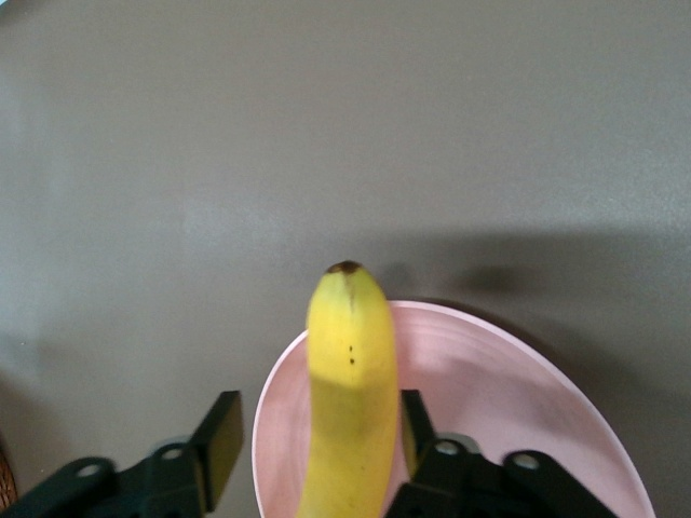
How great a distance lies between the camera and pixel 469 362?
195mm

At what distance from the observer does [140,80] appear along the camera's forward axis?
1.097 feet

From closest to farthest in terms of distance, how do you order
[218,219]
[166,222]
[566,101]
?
[566,101]
[218,219]
[166,222]

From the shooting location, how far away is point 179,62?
12.23 inches

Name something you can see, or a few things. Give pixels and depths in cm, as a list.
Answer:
- banana (351,400): 16.1 cm
- pink plate (486,400): 19.4 cm

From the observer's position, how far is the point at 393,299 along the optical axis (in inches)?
8.92

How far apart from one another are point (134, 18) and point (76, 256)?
21.6cm

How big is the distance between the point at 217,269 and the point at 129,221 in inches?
4.37

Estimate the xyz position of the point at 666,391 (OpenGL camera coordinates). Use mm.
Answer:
(128, -53, -167)

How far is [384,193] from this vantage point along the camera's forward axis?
22.8cm

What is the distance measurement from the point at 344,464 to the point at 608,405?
11.5cm

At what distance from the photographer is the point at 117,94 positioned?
1.152 feet

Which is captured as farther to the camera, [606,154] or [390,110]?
[390,110]

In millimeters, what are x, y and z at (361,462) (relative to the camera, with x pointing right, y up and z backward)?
(5, -78, -161)

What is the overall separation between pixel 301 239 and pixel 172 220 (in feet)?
0.406

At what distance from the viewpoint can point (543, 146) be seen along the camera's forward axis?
0.188 meters

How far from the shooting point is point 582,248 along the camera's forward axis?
18.1cm

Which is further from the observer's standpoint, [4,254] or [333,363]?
[4,254]
